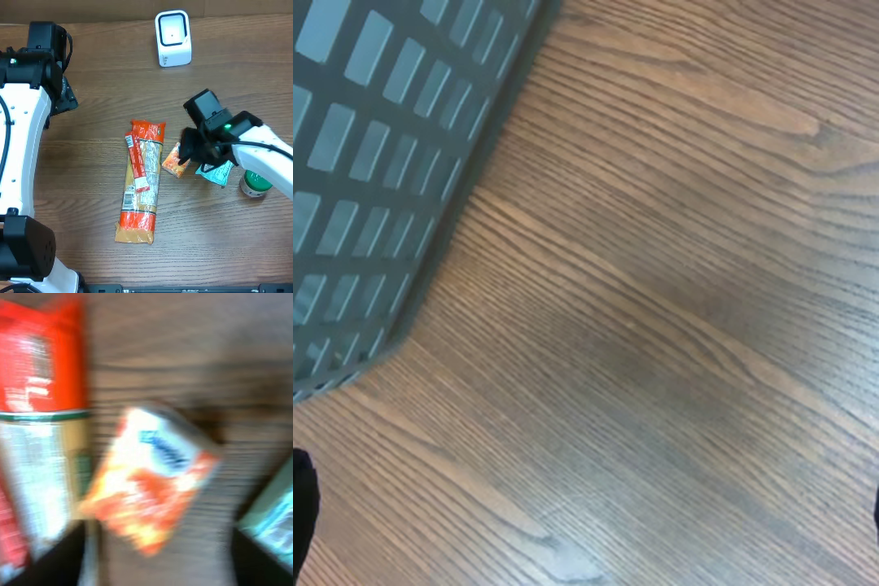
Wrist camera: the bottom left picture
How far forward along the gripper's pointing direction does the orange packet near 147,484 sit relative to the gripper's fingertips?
44 millimetres

